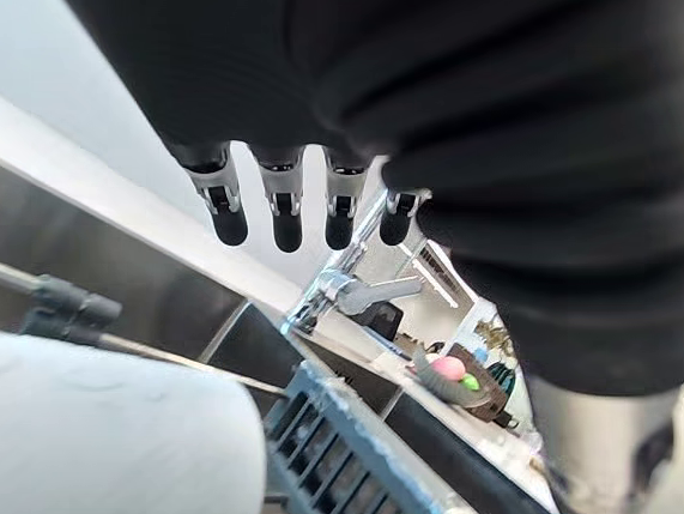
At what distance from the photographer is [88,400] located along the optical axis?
0.09m

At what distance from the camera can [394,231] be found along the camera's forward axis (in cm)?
19.9

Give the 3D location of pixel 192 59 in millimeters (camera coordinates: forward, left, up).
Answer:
(62, 25, 34)

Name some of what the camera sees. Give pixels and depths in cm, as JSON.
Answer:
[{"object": "cup", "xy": [88, 437], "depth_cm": 8.7}]

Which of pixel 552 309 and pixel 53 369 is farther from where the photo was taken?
pixel 53 369

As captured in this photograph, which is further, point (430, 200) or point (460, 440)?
point (460, 440)

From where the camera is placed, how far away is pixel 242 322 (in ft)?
1.40

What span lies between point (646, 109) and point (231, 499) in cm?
12.9

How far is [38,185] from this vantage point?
27.1 centimetres

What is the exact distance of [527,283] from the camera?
63 millimetres

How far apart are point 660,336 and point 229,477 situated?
0.370 ft

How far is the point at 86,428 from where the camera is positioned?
0.09 metres

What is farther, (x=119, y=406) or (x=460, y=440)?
(x=460, y=440)

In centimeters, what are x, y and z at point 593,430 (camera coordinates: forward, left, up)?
(7.9, -5.5, -3.8)

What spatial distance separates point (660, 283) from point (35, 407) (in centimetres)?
12.4

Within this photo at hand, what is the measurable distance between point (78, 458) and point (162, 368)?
3.3 centimetres

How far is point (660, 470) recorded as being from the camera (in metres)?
0.09

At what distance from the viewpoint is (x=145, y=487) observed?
0.09 m
